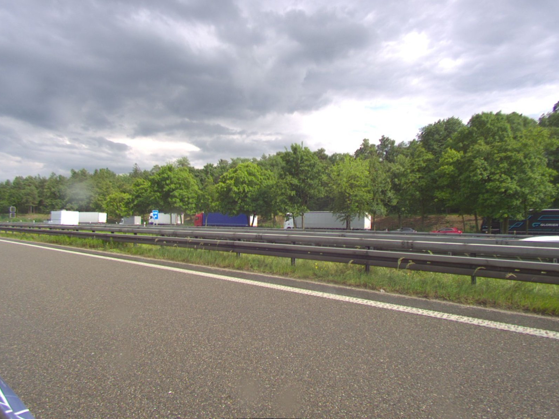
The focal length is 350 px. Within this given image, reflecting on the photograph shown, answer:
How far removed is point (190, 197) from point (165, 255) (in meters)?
50.1

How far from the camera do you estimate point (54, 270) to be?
9.27m

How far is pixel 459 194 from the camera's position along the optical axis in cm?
3520

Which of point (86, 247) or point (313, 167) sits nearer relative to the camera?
point (86, 247)

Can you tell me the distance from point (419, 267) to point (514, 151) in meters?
29.6

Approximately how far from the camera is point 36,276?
8.34m

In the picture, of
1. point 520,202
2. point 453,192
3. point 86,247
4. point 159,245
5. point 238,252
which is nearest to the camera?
point 238,252

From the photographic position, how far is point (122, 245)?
14.3 metres

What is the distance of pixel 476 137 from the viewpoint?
3399 cm

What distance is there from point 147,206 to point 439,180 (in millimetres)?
50961

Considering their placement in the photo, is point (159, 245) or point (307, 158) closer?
point (159, 245)

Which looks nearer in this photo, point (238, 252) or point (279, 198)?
point (238, 252)

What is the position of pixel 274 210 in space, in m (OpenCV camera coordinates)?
(-0.78, 0.14, 51.50)

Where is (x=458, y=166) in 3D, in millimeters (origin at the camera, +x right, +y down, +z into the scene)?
(17029, -4023, 33611)

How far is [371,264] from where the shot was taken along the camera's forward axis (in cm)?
704

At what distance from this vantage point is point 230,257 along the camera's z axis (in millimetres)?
9859

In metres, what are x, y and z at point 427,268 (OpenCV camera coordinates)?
(2.69, 1.05, 6.44)

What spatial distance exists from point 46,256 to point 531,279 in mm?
14389

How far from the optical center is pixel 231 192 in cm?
4845

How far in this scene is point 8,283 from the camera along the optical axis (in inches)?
295

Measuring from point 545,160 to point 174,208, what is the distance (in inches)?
2052

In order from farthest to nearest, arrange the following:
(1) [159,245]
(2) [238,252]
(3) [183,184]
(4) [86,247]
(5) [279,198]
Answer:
(3) [183,184]
(5) [279,198]
(4) [86,247]
(1) [159,245]
(2) [238,252]

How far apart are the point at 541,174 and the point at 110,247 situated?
32539mm
